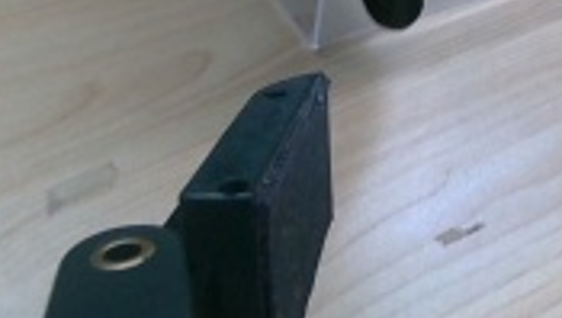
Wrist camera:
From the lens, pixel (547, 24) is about 309 mm away.
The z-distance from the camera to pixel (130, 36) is 283 mm.
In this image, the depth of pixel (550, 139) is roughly 269 mm.
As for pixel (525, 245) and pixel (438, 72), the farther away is pixel (438, 72).
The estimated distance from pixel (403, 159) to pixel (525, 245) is 55 mm.
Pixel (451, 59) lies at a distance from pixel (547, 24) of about 60 mm.
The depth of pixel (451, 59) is 290 mm.
